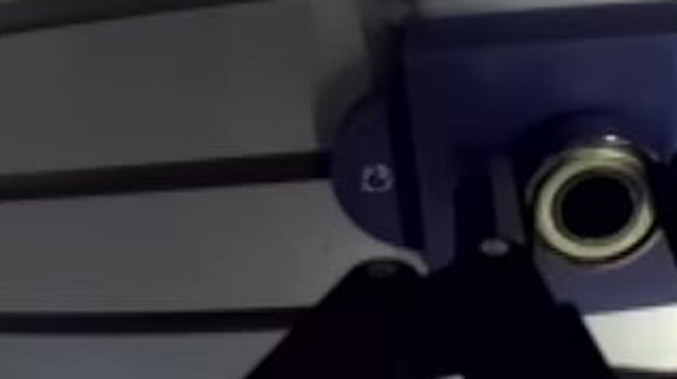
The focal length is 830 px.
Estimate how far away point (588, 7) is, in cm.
19.3
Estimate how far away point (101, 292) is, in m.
0.228
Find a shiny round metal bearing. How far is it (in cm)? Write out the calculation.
Pixel: (594, 219)
Edge pixels: (534, 214), (650, 193)
Span in pixels = √((650 − 534)² + (214 − 193)²) = 118 px
Real span ≈ 2.6 cm
Distance from the camera = focal length × real span / span in pixels = 830 × 2.6 / 118 = 18.3 cm
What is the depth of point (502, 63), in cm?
17.5
